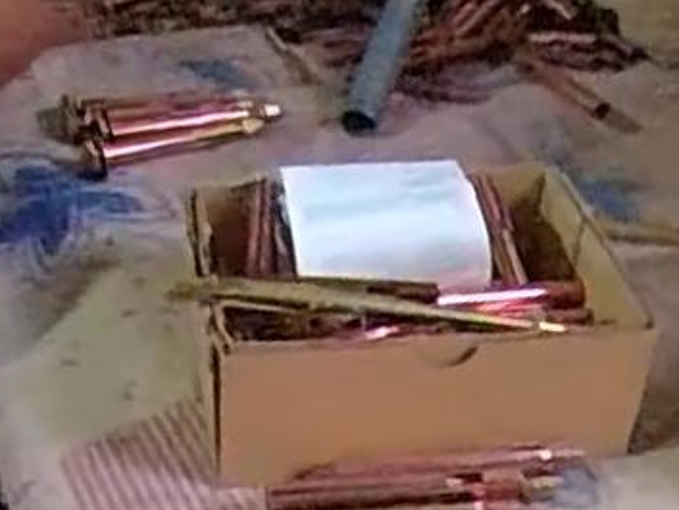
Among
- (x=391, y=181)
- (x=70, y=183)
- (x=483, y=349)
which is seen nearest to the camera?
(x=483, y=349)

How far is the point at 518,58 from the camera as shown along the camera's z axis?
2.730ft

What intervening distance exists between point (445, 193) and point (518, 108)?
0.819 feet

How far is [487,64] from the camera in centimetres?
82.9

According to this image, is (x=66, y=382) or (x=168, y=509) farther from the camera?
(x=66, y=382)

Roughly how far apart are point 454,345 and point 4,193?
323 mm

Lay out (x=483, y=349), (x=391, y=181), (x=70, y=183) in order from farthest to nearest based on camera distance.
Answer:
(x=70, y=183), (x=391, y=181), (x=483, y=349)

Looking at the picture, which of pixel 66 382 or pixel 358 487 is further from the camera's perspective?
pixel 66 382

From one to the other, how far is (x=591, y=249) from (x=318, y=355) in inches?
6.04

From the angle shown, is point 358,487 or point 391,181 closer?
point 358,487

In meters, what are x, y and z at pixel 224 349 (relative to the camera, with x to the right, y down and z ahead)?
(-0.045, 0.036, 0.490)

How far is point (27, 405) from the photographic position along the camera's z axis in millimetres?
596

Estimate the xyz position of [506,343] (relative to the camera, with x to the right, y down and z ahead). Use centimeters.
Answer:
(6.5, 3.5, 50.2)

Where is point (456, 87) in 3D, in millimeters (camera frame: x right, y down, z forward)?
(74, -107, 821)

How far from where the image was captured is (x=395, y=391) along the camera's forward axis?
20.05 inches

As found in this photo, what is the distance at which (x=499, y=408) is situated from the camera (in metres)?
0.521

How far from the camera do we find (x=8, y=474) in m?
0.556

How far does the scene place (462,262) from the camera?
0.564m

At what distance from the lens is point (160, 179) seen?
2.313 ft

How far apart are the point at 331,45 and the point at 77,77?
16.1 cm

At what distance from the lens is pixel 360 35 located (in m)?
0.810

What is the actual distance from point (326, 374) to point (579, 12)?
1.457ft

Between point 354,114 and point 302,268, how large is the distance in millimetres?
214
